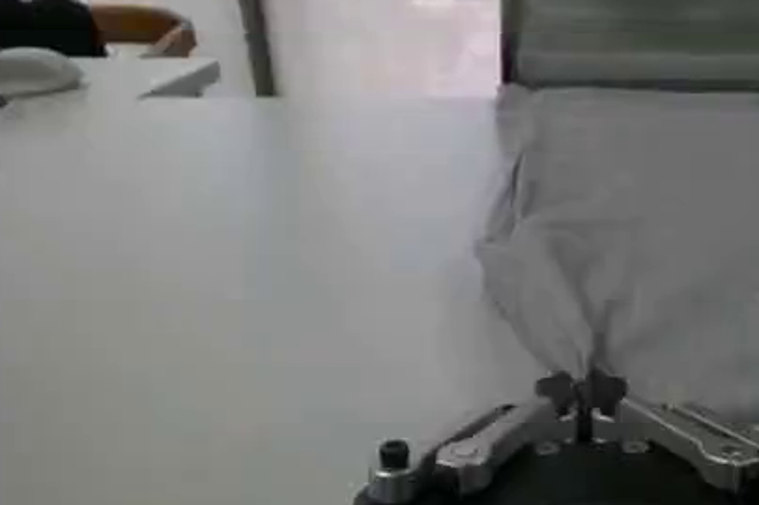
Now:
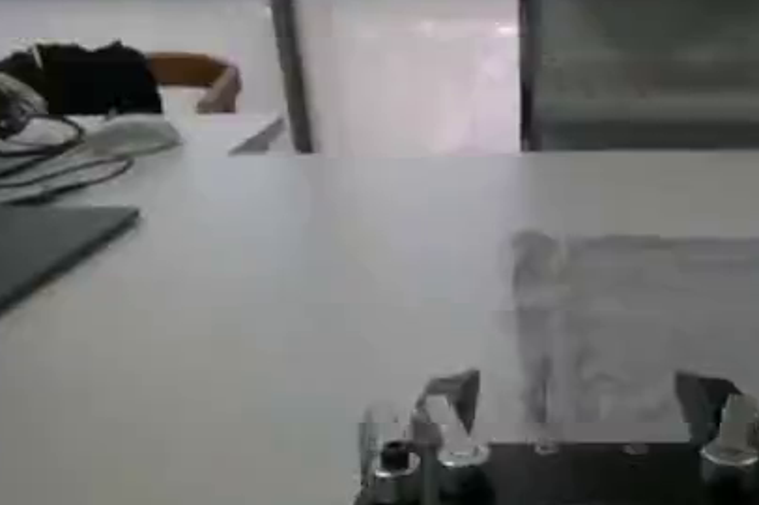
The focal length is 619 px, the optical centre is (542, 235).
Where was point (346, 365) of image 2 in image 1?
[207, 373]
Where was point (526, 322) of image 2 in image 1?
[488, 308]
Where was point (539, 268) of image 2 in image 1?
[512, 233]
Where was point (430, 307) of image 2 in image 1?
[353, 285]
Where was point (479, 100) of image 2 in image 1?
[460, 63]
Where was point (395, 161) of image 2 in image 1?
[341, 107]
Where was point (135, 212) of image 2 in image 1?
out of view
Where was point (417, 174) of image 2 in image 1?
[366, 121]
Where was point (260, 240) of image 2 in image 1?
[140, 194]
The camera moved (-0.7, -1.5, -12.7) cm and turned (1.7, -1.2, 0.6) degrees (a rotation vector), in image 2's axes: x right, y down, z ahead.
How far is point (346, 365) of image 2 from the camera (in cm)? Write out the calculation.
Match in image 1: (207, 373)
Lens distortion: small
Corrected for the turn = (207, 373) rotated by (-1.7, 1.2, -0.6) degrees = (223, 394)
Parallax in x = 223 - 346 = -123 px
Pixels from centre = 223 - 542 = -319 px
Depth = (focal length · move right - pixels from centre · move ahead) / parallax = (619 · (-0.7) - (-319) · (-12.7)) / (-123) = (-433.3 - 4051.3) / (-123) = -4484.6 / (-123) = 36.5 cm
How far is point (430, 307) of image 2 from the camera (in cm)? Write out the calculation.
Match in image 1: (353, 285)
Lens distortion: small
Corrected for the turn = (353, 285) rotated by (-1.7, 1.2, -0.6) degrees = (367, 305)
Parallax in x = 367 - 430 = -63 px
Pixels from centre = 367 - 542 = -175 px
Depth = (focal length · move right - pixels from centre · move ahead) / parallax = (619 · (-0.7) - (-175) · (-12.7)) / (-63) = (-433.3 - 2222.5) / (-63) = -2655.8 / (-63) = 42.2 cm
